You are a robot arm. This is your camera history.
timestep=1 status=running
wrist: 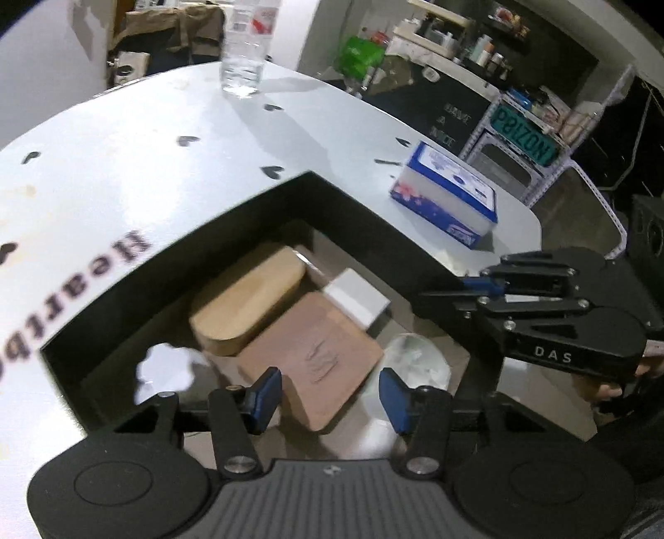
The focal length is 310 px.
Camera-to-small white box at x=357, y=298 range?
20.9 centimetres
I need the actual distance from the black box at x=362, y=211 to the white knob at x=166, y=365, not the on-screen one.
14.7 centimetres
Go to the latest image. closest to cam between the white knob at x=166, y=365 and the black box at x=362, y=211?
The white knob
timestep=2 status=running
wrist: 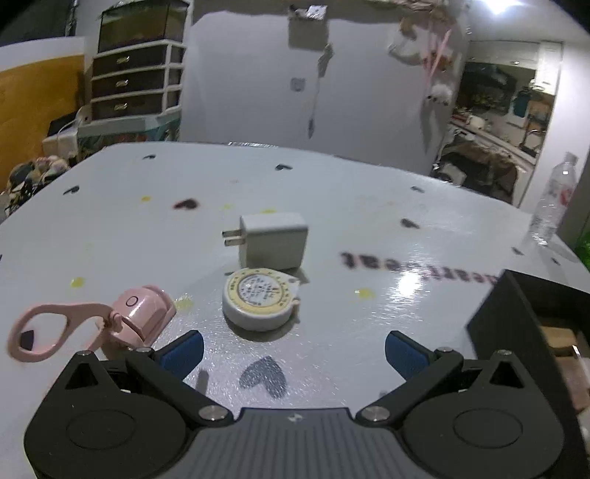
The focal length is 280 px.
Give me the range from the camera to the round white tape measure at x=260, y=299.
18.8 centimetres
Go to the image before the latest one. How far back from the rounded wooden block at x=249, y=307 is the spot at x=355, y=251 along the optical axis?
4.2 centimetres
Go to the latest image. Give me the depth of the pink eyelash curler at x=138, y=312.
15.8 centimetres
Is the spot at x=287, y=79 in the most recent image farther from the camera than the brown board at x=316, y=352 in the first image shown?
Yes
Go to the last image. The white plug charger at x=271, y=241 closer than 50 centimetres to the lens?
Yes
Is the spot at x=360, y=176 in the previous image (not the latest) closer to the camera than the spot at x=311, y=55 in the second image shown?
Yes
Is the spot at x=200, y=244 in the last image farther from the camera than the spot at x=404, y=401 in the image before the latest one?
Yes
